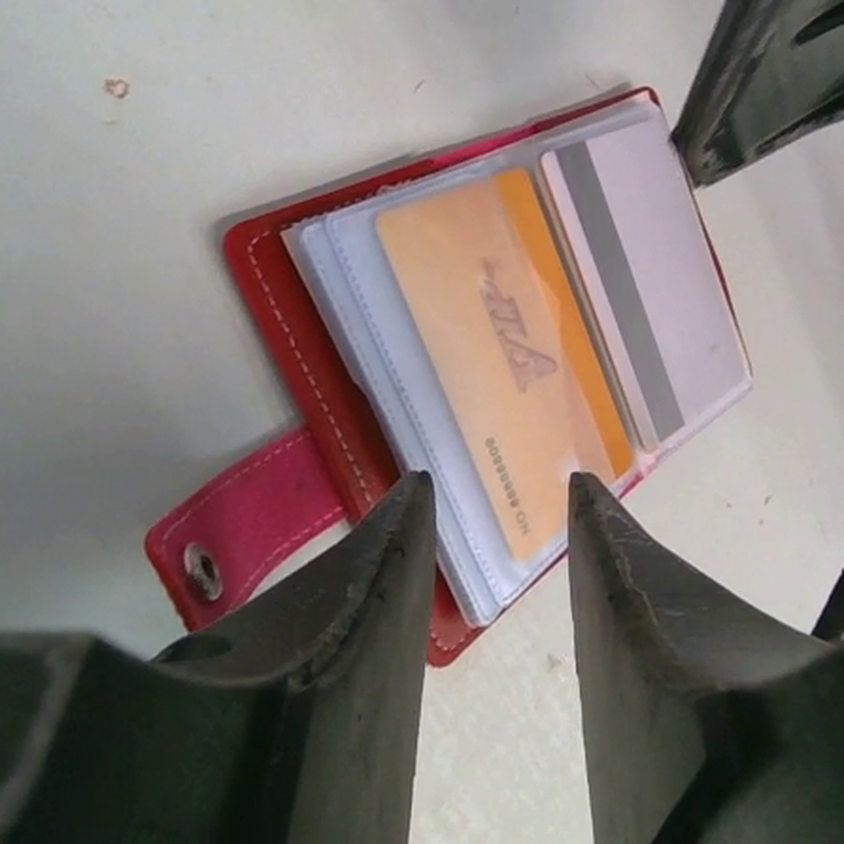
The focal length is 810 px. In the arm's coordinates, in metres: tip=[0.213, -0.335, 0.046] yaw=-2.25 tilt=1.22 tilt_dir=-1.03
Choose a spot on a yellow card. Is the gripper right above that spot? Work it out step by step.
Yellow card: pixel (467, 240)
Spot straight below the gripper: (377, 501)
Gap right in the picture ≈ 0.014 m
Gap up in the picture ≈ 0.060 m
Picture right, in the arm's axes = (cos(yaw), sin(yaw)) = (cos(-2.25), sin(-2.25)) = (-0.628, -0.778)
Picture up, in the arm's axes = (-sin(yaw), cos(yaw)) = (0.778, -0.628)
Move = gap right · picture right + gap up · picture up = 0.014 · (-0.628, -0.778) + 0.060 · (0.778, -0.628) = (0.038, -0.049) m
New position = tip + move = (0.213, -0.335) + (0.038, -0.049) = (0.251, -0.384) m
Length of the move = √(0.038² + (-0.049)²) = 0.062 m
Lined up (within 0.02 m)? 0.062 ≥ 0.02, so no
